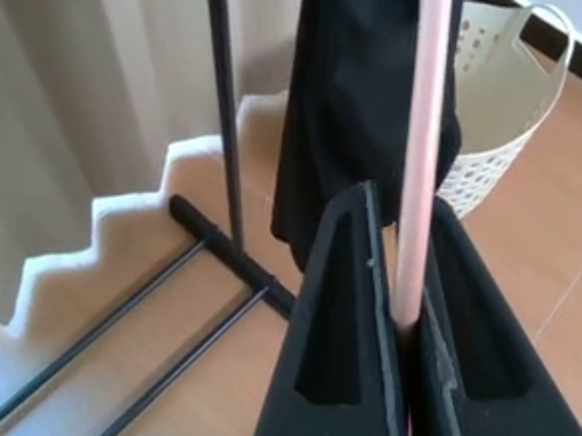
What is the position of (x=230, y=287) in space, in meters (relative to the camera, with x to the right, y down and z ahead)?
(-0.116, 0.138, 1.296)

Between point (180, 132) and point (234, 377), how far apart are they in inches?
21.00

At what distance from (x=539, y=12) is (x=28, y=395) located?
1402mm

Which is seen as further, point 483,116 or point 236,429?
point 483,116

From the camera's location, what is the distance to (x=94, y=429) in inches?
45.39

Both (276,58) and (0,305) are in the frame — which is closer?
(0,305)

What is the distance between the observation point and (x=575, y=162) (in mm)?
1474

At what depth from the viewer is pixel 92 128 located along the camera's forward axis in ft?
3.84

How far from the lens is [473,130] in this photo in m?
1.42

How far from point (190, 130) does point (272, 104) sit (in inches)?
8.60

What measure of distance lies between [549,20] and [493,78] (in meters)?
0.35

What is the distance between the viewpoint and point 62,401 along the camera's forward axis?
3.869 ft

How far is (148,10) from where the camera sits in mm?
1120

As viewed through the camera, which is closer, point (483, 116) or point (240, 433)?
point (240, 433)

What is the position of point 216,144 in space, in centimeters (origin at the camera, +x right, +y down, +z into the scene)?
(-16.1, -16.1, 146.2)

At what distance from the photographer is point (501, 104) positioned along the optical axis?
1.35m

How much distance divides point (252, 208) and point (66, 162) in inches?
14.96

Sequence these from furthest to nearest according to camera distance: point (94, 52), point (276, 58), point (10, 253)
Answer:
1. point (276, 58)
2. point (10, 253)
3. point (94, 52)

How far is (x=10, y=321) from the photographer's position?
1.26 m

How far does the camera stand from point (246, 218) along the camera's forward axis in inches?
53.94

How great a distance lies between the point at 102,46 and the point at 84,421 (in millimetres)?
636

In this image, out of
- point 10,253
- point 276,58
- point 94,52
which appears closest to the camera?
point 94,52

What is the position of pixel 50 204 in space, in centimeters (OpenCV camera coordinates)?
(-40.7, -2.3, 115.3)
